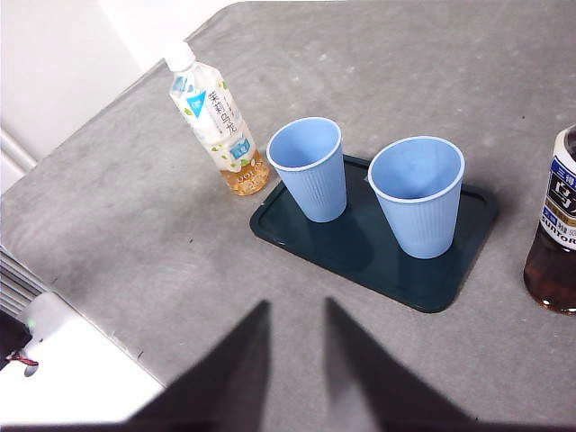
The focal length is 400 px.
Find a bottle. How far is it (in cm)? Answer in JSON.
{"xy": [201, 94], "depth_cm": 42.9}
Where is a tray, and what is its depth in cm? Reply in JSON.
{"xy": [355, 247], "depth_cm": 45.4}
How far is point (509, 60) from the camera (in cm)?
57.2
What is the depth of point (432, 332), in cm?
37.5
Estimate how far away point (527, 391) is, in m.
0.324
